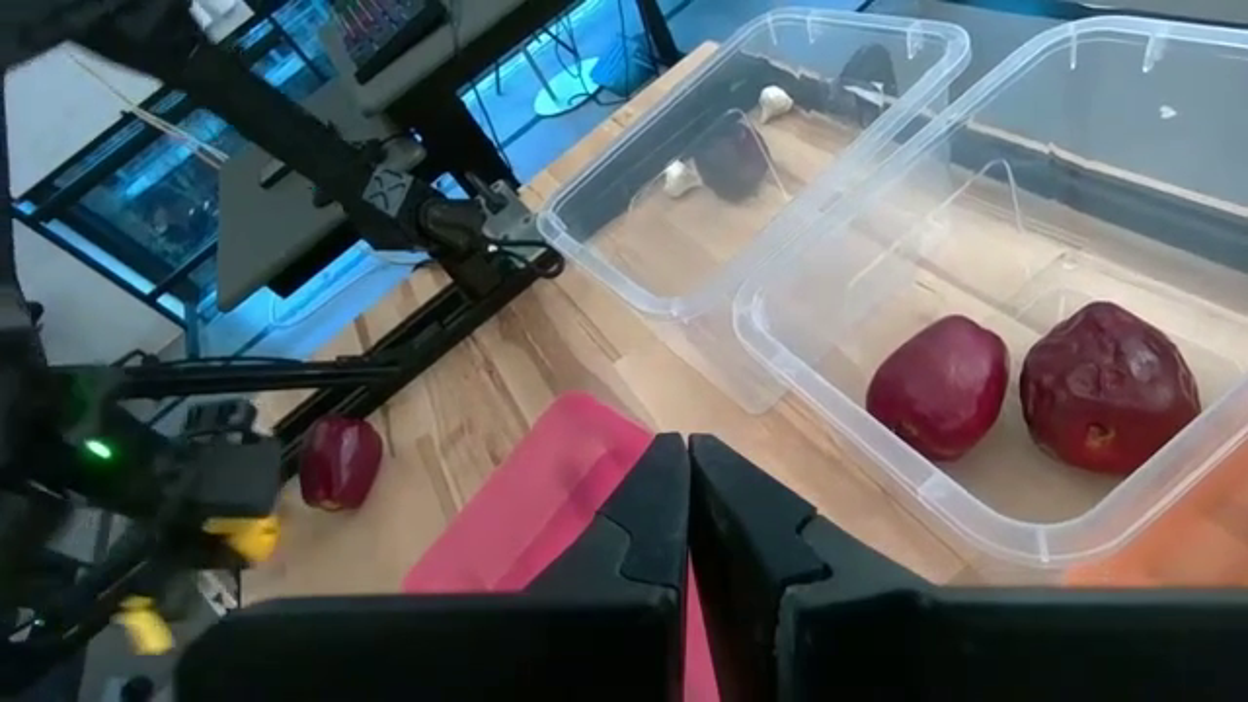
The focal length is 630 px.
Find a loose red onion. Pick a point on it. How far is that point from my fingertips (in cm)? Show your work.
Where the fingertips would meet: at (698, 459), depth: about 10.9 cm
Loose red onion: at (344, 463), depth: about 56.4 cm
Forward = object depth - fingertip depth = 56.4 - 10.9 = 45.5 cm
Right of the fingertips: about -27.3 cm
Down from the fingertips: about 8.1 cm
Distance = sqrt(forward^2 + right^2 + down^2) = sqrt(45.5^2 + (-27.3)^2 + 8.1^2) = 53.7 cm
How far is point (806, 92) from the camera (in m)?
0.595
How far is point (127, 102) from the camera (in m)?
2.533
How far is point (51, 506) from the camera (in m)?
0.396
